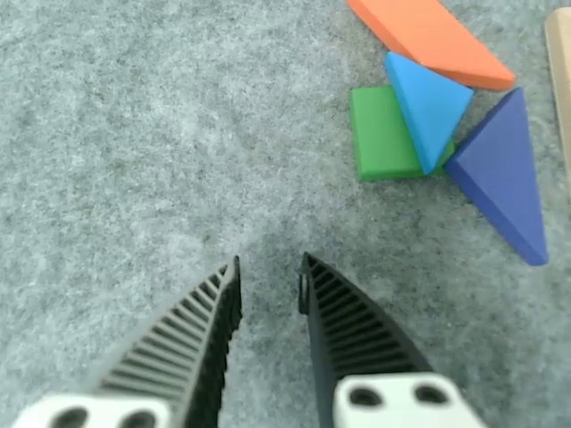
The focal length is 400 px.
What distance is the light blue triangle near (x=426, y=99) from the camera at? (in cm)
Approximately 13.7 cm.
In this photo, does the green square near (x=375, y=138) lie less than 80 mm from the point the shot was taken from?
No.
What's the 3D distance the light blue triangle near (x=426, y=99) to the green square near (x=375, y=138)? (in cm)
Approximately 2.1 cm.
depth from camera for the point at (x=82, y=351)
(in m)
Approximately 0.142 m.
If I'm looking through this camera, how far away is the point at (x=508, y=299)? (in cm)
Approximately 13.9 cm.
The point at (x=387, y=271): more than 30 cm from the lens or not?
No.
